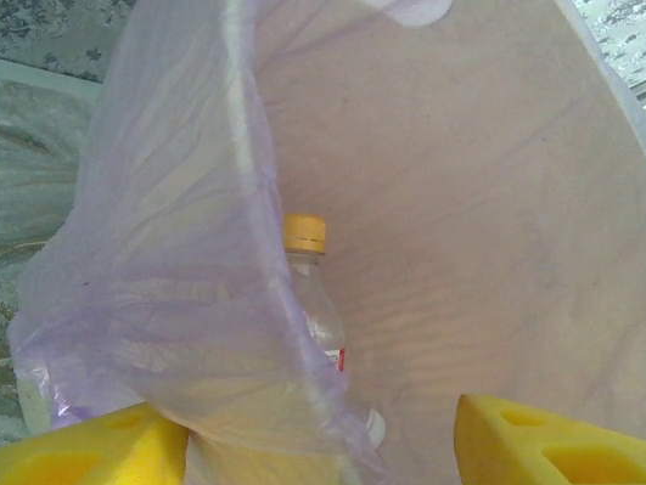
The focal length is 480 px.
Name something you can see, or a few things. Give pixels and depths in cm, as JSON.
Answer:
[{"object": "yellow cap", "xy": [305, 233], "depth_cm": 23.7}]

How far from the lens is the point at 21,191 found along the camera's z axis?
1.062 feet

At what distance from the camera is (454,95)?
263 mm

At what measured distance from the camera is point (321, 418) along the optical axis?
6.8 cm

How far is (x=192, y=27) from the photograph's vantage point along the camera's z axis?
0.087 meters

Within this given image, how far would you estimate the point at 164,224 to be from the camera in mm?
83

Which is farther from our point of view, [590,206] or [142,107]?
[590,206]

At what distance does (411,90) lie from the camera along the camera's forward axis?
0.264 metres

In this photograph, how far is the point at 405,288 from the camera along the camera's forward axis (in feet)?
1.053

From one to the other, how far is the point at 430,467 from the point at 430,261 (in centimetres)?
12.4

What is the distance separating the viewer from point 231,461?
0.262 feet

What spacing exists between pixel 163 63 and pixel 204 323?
50 mm

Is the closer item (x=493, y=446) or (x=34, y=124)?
(x=493, y=446)

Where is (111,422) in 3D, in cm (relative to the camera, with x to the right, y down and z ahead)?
(-3.5, 3.0, 7.8)

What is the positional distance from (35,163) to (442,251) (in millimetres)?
292

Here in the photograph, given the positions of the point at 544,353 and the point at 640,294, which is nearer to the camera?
the point at 640,294

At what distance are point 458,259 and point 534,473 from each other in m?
0.252

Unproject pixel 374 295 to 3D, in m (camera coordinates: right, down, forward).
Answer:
(0.035, 0.037, 0.332)
